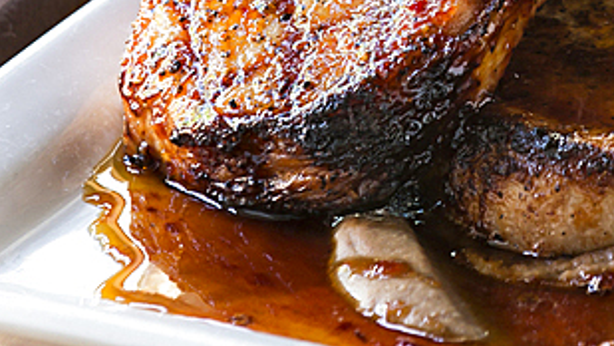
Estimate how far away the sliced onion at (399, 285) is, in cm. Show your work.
Edge pixels: (350, 216), (444, 340)
Physical span ≈ 2.7 cm
Span in pixels = √((444 − 350)² + (340 − 216)²) = 156 px
Focal length ≈ 6090 px
Distance = focal length × physical span / span in pixels = 6090 × 2.7 / 156 = 105.4 cm
